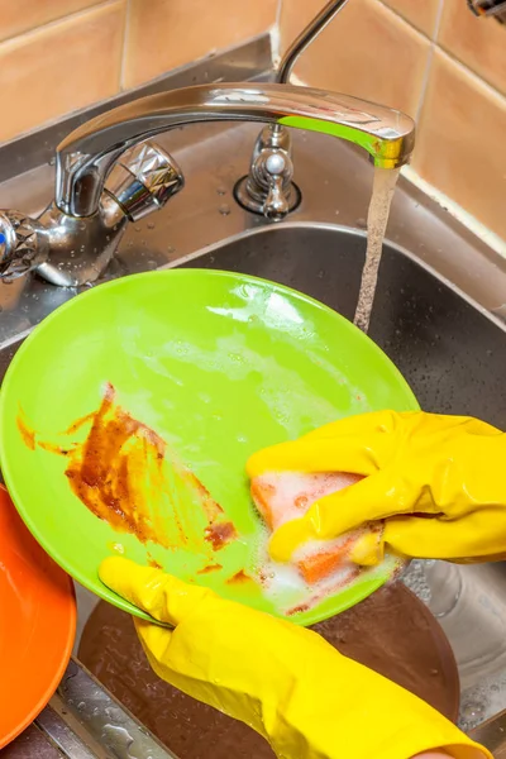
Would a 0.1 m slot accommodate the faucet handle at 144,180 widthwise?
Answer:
yep
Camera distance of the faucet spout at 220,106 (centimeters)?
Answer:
90.3 cm, roughly.
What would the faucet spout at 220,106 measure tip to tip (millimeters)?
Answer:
close to 196 mm
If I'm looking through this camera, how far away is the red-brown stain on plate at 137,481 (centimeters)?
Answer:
94.1 cm or so.
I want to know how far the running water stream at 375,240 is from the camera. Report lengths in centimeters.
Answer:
97.9 cm or so.
